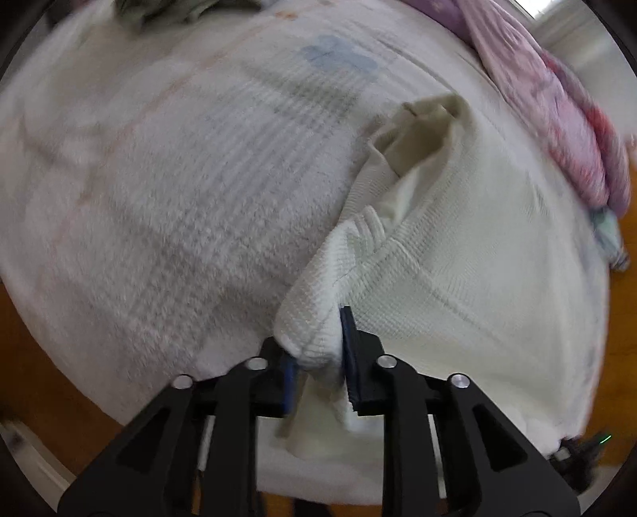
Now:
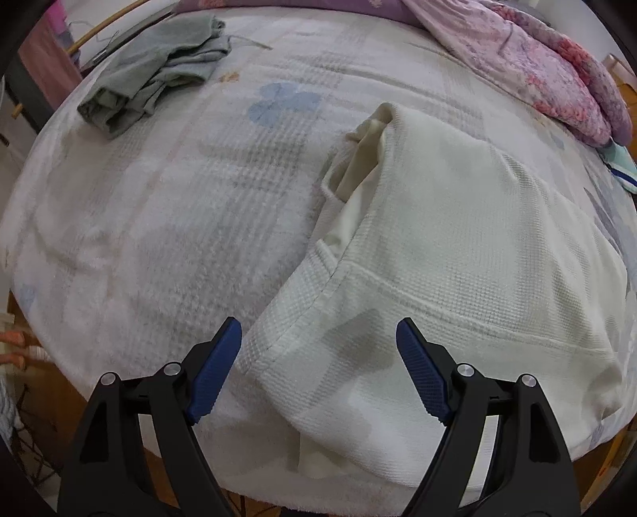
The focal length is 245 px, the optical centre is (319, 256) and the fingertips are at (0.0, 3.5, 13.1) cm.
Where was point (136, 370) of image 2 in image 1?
[98, 298]
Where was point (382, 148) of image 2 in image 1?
[450, 141]
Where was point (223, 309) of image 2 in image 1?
[236, 237]
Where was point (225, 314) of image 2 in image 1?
[237, 244]
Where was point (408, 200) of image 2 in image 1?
[460, 198]
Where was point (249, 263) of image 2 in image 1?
[279, 193]
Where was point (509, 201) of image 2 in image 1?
[531, 230]
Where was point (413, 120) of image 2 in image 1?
[482, 127]
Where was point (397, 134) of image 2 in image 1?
[466, 134]
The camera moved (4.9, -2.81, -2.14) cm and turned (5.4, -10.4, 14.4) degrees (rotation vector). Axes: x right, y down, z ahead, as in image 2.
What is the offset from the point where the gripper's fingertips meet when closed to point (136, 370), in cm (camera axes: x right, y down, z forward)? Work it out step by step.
Match in image 1: (98, 298)
Lens distortion: too large to triangulate
Depth ≈ 15.6 cm
Right of the camera ≈ -16.6 cm
Down from the camera ≈ 10.4 cm
Offset = (right, down, depth) - fingertips = (-16.6, 10.4, 15.6) - (0.0, 3.5, 13.1) = (-16.6, 6.9, 2.5) cm
Between the fingers? no
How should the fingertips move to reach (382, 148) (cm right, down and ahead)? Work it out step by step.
Match in image 1: (450, 141)
Lens distortion: too large to triangulate
Depth ≈ 14.7 cm
Right of the camera ≈ 4.1 cm
Down from the camera ≈ -7.2 cm
Offset = (right, down, depth) - fingertips = (4.1, -7.2, 14.7) - (0.0, 3.5, 13.1) = (4.1, -10.7, 1.6) cm
Between the fingers? no
